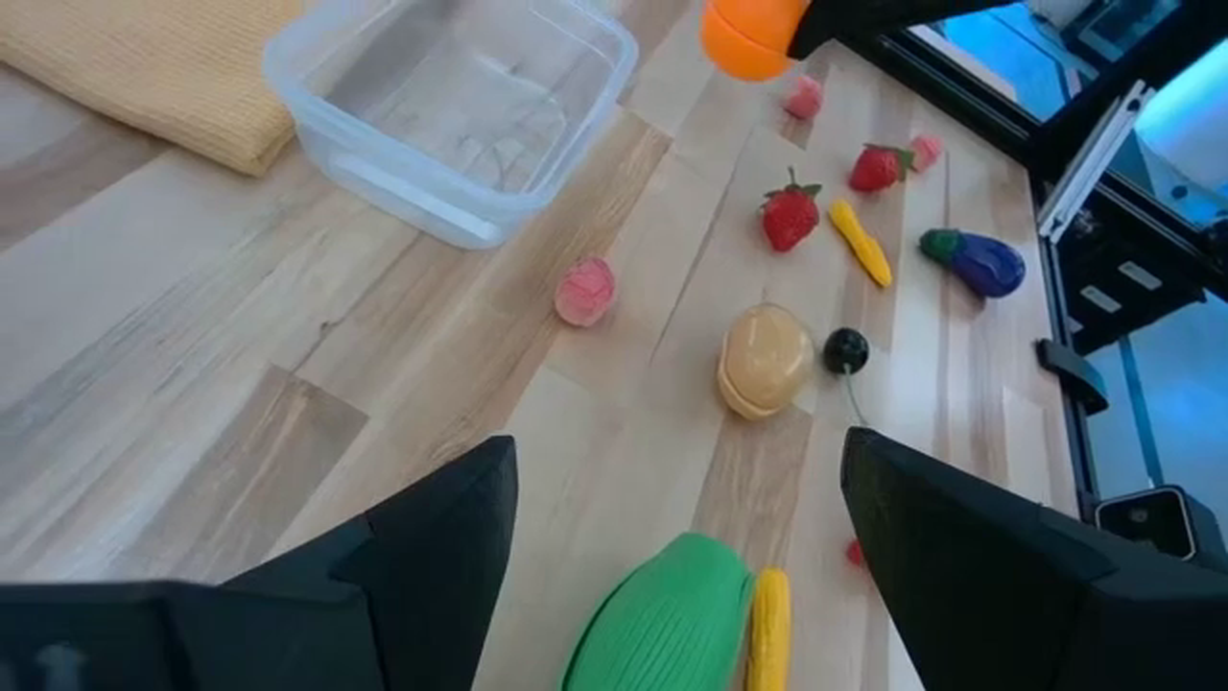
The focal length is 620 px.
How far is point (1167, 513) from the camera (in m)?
0.32
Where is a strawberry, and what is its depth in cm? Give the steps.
Location: (791, 212)
Opposite edges: (767, 237), (812, 185)
Size in the image = √((812 - 767)² + (237 - 185)²) = 69 px
True size ≈ 4.1 cm
Depth = focal length · true size / size in the image = 620 · 4.1 / 69 = 36.8 cm
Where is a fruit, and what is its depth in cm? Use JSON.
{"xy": [802, 104], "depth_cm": 47.3}
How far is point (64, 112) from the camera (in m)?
0.24
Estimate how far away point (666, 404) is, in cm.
28.7
